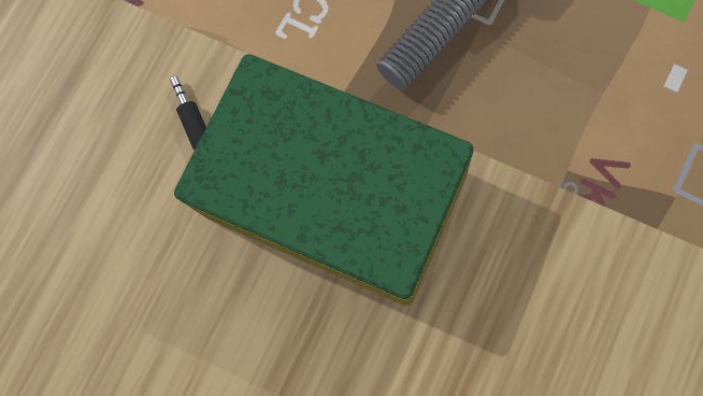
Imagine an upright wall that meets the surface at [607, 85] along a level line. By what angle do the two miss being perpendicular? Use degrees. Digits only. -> 0
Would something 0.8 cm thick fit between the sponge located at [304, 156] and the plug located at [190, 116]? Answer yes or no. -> No
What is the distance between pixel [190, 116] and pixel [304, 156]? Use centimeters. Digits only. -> 6.4
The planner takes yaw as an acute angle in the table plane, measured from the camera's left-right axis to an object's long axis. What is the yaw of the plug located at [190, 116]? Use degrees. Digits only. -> 65
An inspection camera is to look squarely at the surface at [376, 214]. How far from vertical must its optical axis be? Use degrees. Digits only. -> 0
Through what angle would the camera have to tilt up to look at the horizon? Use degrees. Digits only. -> 76
